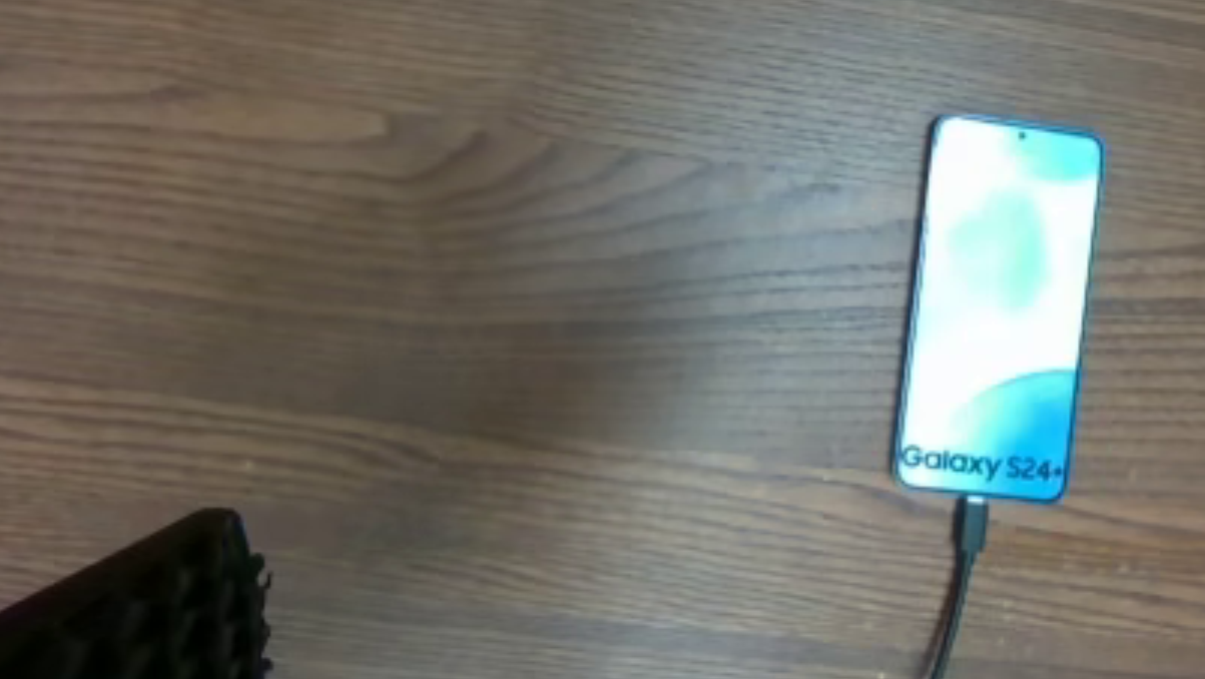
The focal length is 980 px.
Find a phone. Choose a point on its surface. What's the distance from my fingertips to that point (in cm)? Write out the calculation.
Where the fingertips would meet: pixel (719, 570), depth ≈ 9.5 cm
Phone: pixel (1011, 211), depth ≈ 41.2 cm
Ahead = object depth − fingertip depth = 41.2 − 9.5 = 31.7 cm
Right of the fingertips ≈ 11.9 cm
Down from the fingertips ≈ -3.9 cm
Total distance = √(ahead² + right² + down²) = √(31.7² + 11.9² + (-3.9)²) = 34.1 cm
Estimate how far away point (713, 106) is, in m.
0.408
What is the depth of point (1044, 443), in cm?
41.2
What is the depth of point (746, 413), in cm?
40.6
